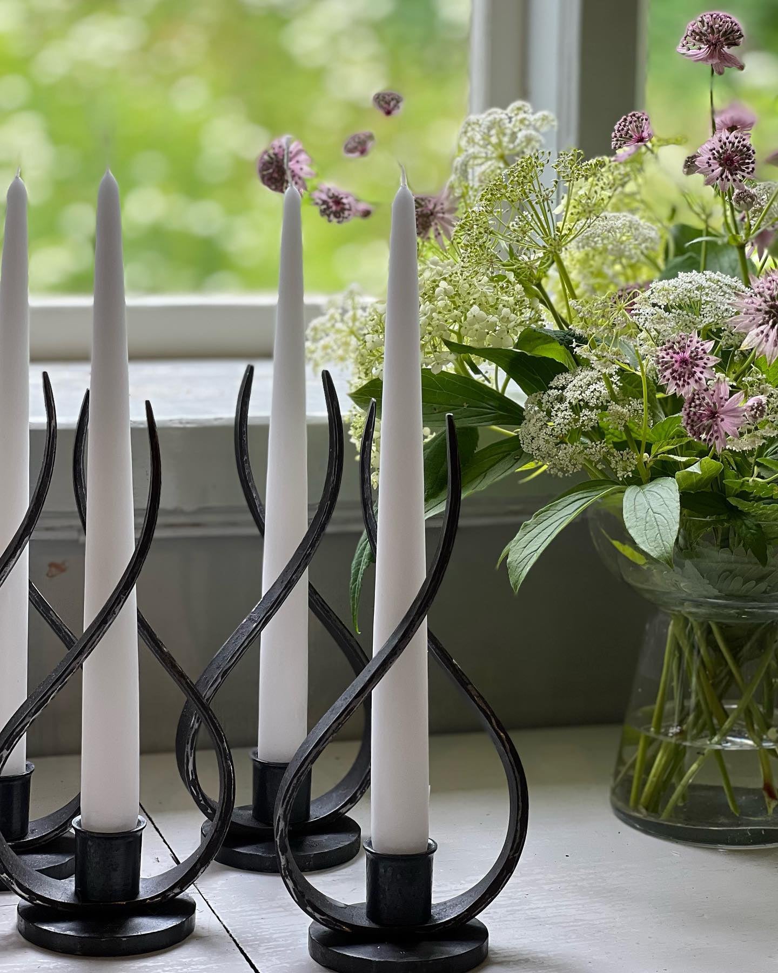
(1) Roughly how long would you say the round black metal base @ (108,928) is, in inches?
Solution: 2.8 in
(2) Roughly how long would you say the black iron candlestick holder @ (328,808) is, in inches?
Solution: 9.1 in
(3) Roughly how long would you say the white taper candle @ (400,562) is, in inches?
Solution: 10.3 in
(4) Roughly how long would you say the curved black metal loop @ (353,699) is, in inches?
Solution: 8.0 in
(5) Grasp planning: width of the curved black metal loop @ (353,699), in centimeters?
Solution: 7.9 cm
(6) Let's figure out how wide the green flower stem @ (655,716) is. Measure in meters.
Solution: 0.004 m
